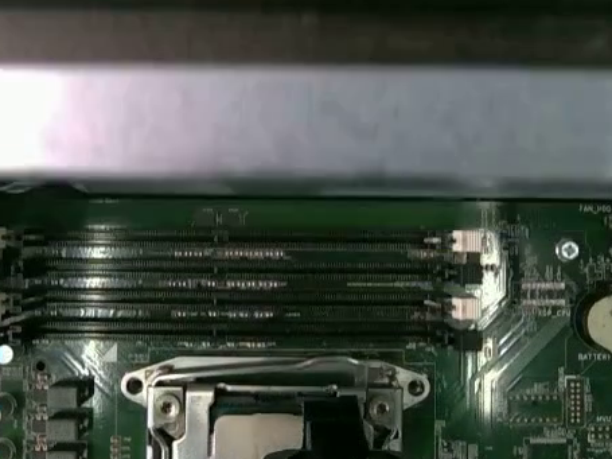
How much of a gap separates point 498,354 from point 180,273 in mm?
110

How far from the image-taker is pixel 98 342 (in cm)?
17.8

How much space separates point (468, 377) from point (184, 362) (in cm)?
9.5

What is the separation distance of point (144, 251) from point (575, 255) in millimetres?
145

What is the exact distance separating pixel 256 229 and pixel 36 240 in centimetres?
7.2

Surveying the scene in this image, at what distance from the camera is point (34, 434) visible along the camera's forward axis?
0.582 ft

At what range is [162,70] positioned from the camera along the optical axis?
0.03m

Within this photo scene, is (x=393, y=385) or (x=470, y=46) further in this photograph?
(x=393, y=385)

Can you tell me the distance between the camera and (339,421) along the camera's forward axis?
13.8 centimetres

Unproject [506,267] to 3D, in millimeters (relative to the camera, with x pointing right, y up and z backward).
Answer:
(68, -13, -182)

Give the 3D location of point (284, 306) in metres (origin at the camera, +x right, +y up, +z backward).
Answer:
(-0.007, -0.025, -0.178)

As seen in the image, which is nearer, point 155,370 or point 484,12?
point 484,12

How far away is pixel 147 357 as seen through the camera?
179 mm

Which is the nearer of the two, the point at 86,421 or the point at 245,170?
the point at 245,170

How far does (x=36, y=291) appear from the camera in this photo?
17.5 cm

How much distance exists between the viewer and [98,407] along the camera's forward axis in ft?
0.58

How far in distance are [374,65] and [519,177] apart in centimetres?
1.1

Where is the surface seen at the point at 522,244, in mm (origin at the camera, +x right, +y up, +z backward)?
(74, -5, -182)

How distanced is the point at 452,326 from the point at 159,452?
0.339 feet

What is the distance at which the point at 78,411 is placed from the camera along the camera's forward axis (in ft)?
0.58

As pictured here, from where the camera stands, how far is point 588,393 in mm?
183
